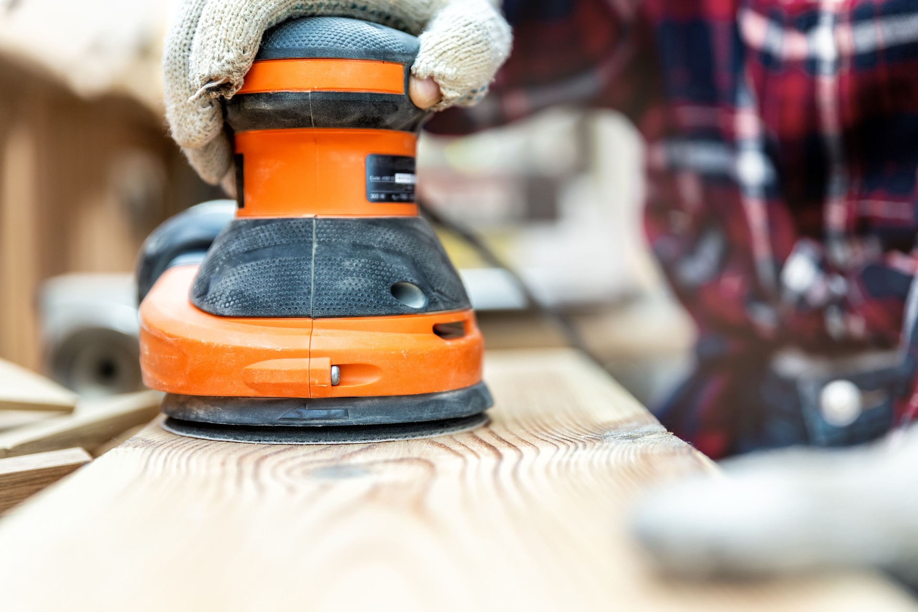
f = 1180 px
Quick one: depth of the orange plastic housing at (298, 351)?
~42.4 centimetres

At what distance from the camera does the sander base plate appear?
~43.3 centimetres

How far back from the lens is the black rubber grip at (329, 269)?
~43.3 centimetres

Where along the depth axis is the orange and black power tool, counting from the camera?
~43.4 centimetres

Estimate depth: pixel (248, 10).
~41.3 centimetres

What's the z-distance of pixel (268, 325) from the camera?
~43.0 centimetres

